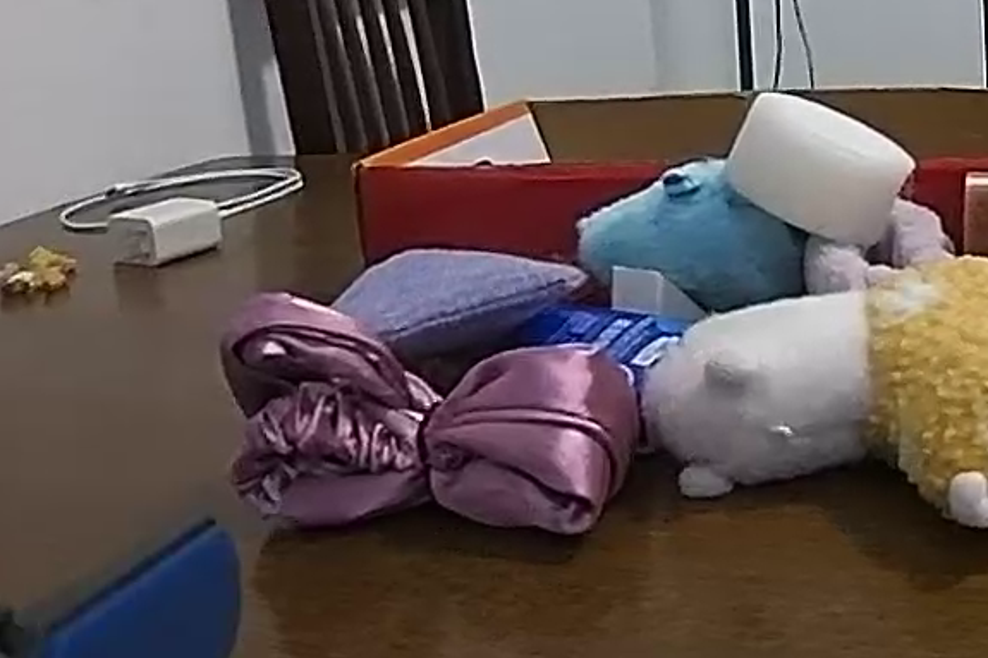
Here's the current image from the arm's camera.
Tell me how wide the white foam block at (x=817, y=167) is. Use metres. Close to 0.06 metres.
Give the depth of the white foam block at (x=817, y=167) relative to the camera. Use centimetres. Roughly 43 centimetres.
